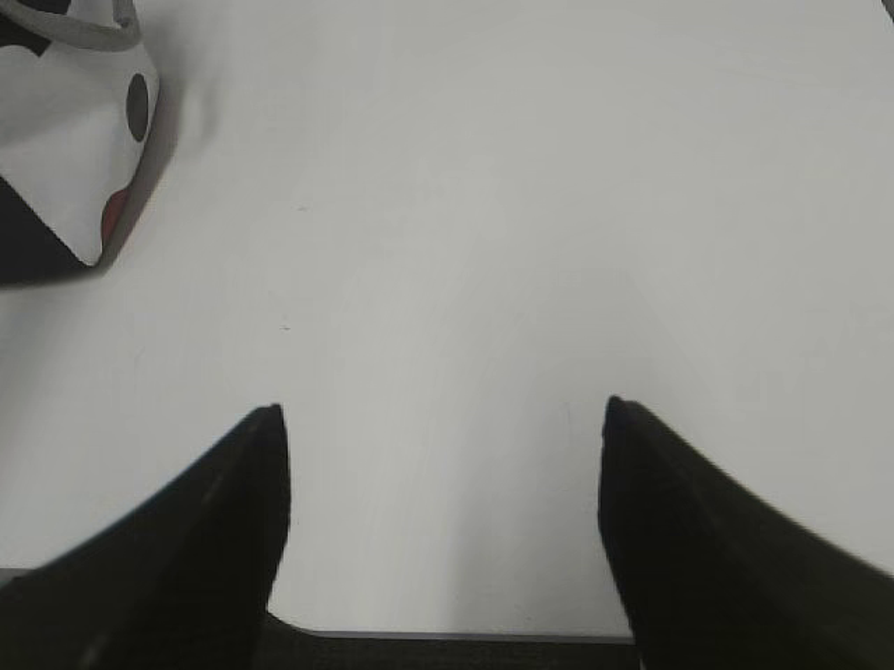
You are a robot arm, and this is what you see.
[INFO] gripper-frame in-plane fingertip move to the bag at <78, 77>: Left by 22 centimetres; up by 3 centimetres.
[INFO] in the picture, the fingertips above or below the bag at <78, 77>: Below.
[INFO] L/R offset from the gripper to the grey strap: Left by 20 centimetres.
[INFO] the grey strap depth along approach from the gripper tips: 34 centimetres.
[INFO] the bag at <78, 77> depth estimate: 42 centimetres.
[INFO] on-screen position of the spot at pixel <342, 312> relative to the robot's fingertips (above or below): Above.
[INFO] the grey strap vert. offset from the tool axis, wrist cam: Up by 5 centimetres.
